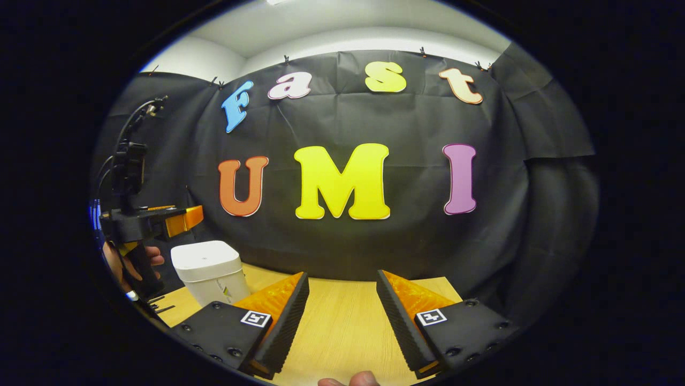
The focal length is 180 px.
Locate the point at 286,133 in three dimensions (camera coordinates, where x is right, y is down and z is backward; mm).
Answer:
(-237, -306, -647)

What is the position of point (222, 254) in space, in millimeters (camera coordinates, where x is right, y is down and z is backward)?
(-339, 181, -368)

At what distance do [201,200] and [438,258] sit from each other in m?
1.19

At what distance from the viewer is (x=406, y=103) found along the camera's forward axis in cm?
58.9

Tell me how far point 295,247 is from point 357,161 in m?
0.46

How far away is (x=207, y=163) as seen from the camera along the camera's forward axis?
0.68 m

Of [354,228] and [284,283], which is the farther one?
[354,228]

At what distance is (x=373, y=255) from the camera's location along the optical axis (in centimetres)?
63.5

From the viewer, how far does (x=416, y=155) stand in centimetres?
57.3

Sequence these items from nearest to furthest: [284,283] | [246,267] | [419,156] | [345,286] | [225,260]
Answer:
[284,283]
[225,260]
[419,156]
[345,286]
[246,267]

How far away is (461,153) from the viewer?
21.12 inches

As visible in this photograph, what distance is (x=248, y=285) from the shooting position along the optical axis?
580 millimetres

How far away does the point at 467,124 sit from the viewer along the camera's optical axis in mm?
538

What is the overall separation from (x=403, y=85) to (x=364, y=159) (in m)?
0.48

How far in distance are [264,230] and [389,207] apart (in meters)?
0.52

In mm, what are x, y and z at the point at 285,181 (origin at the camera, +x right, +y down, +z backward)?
(-225, -74, -644)

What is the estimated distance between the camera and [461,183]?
541mm

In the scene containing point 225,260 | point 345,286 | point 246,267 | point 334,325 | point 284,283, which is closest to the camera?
point 284,283

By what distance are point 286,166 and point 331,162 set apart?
0.19 meters

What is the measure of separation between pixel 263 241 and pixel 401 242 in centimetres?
57.9

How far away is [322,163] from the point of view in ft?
2.03

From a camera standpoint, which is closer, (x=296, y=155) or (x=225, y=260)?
(x=225, y=260)

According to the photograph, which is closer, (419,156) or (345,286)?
(419,156)
